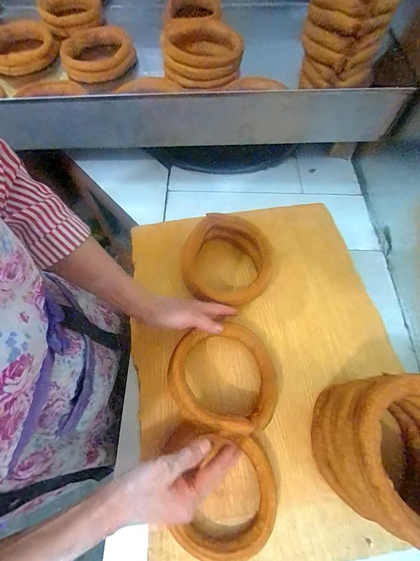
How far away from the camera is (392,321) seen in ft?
1.726

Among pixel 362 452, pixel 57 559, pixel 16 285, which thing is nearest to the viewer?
pixel 16 285

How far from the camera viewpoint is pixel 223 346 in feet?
1.579

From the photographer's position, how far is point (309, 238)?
0.575 meters

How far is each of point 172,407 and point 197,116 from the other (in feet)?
1.715

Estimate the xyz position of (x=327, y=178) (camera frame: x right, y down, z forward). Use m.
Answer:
(0.286, -0.249, 0.666)

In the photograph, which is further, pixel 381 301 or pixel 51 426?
pixel 381 301

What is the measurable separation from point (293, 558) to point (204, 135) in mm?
695

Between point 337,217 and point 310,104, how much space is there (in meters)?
0.243

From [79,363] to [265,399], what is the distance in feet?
0.867

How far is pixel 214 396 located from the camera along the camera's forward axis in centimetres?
45.3

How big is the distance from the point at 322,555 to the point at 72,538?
1.072ft

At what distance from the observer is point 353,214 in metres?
0.623

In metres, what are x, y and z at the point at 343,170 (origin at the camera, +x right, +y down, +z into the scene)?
(0.335, -0.274, 0.683)

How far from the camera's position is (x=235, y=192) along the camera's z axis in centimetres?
63.9

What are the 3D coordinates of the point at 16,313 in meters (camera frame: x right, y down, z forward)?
(-0.138, 0.024, 0.195)

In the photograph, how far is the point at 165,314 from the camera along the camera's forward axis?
14.31 inches

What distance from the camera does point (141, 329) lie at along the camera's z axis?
1.605 ft

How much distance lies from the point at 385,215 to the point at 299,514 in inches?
23.63

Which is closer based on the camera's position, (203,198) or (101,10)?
(203,198)

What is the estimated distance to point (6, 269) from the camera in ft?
0.560

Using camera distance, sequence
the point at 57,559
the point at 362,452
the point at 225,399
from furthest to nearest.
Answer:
the point at 225,399
the point at 362,452
the point at 57,559

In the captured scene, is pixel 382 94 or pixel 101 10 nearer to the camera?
pixel 382 94
